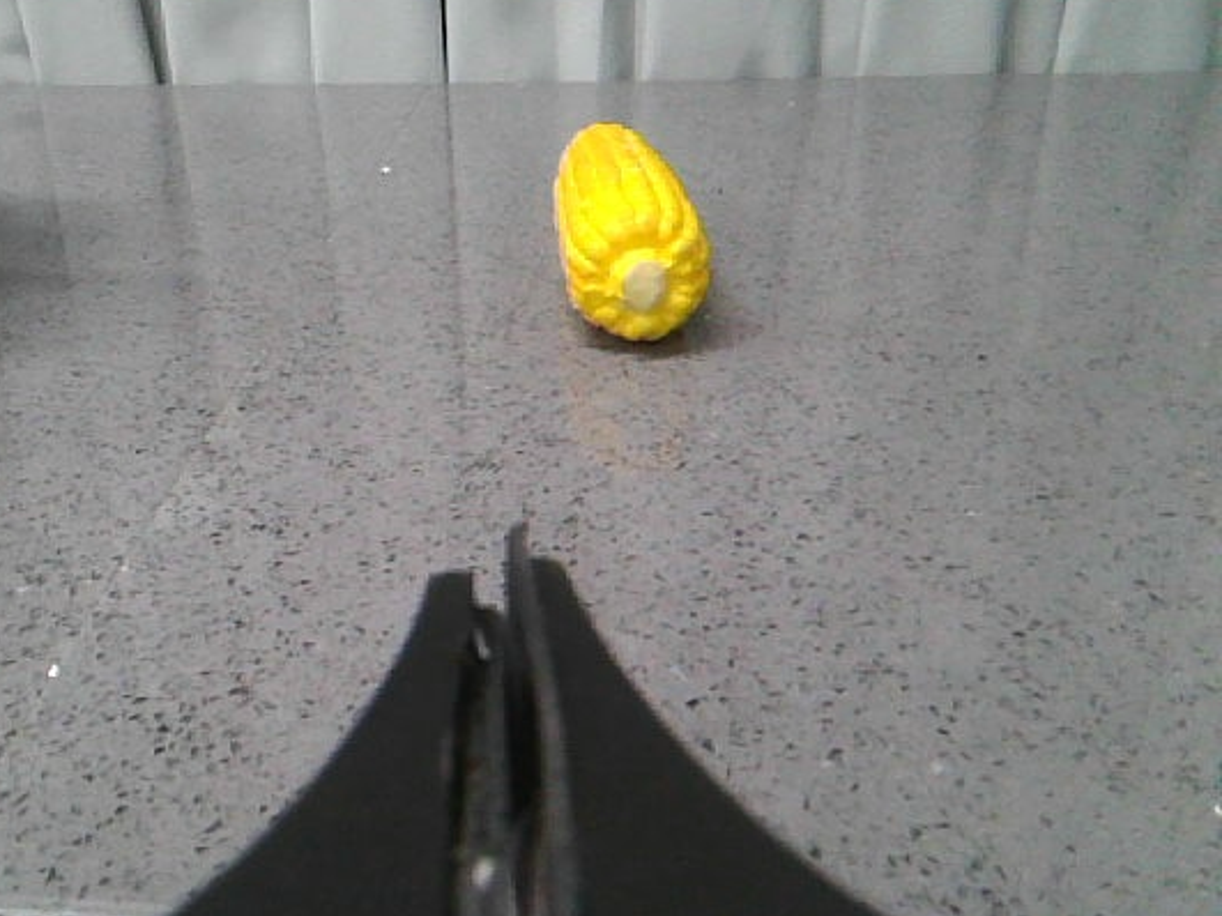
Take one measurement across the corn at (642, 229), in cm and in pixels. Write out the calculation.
Actual size: about 4.7 cm
Endpoints: (560, 240), (702, 221)
Size in the image = sqrt((702 - 560)^2 + (240 - 221)^2) = 143 px
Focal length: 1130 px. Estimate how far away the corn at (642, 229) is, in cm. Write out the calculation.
Depth = focal length * actual size / size in the image = 1130 * 4.7 / 143 = 37.1 cm
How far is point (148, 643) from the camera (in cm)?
25.1
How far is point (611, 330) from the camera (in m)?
0.37
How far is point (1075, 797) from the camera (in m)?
0.20
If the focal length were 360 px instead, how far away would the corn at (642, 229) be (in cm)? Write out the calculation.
Depth = focal length * actual size / size in the image = 360 * 4.7 / 143 = 11.8 cm
